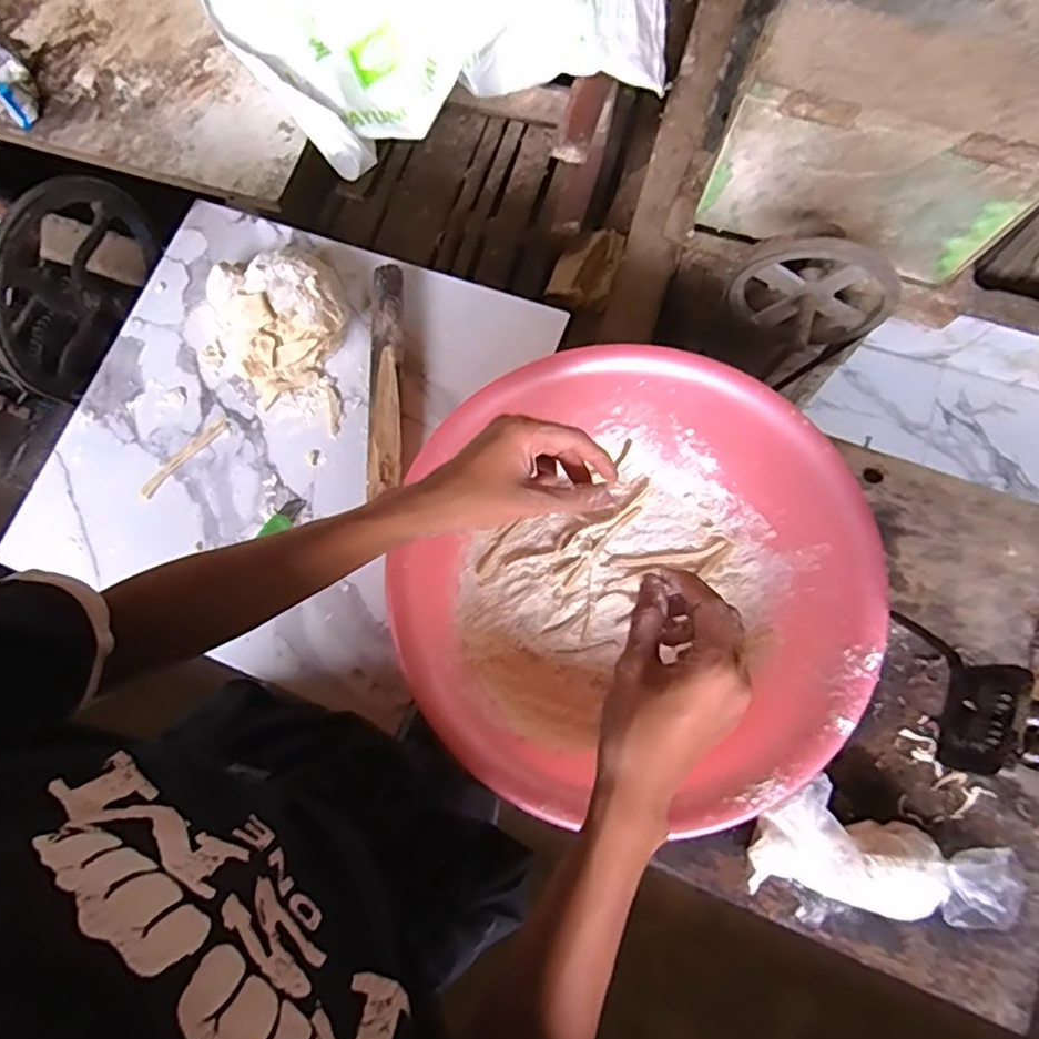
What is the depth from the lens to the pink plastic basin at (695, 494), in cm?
61.0
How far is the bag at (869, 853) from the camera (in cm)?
57.2
